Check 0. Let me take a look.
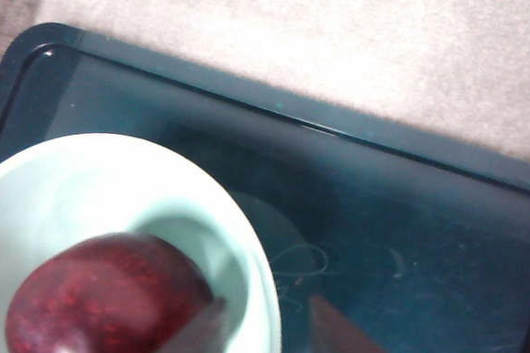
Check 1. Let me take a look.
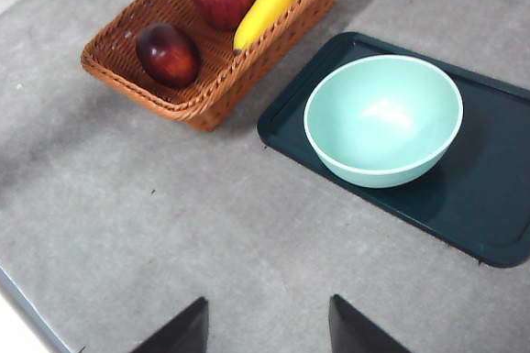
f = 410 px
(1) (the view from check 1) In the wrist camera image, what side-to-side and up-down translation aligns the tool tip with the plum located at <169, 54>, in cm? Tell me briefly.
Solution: 10.1 cm left and 6.8 cm up should do it.
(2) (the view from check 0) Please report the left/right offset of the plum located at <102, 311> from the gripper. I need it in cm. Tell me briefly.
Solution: It comes to 4.6 cm left.
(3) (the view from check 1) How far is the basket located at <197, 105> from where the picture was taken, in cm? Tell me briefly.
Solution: Maybe 37.1 cm.
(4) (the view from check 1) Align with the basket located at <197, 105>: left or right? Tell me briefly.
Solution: Easy: left.
